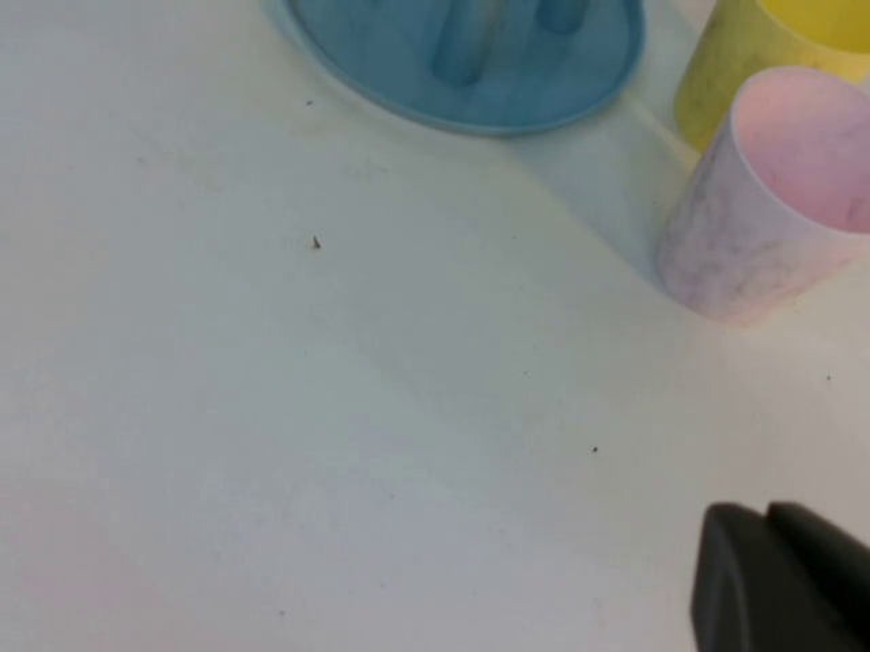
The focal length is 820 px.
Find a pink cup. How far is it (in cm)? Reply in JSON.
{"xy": [771, 216], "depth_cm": 29.0}
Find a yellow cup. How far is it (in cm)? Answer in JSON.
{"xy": [751, 37], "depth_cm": 34.6}
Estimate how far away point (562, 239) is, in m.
0.368
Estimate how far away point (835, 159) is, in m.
0.338
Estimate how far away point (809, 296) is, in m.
0.382
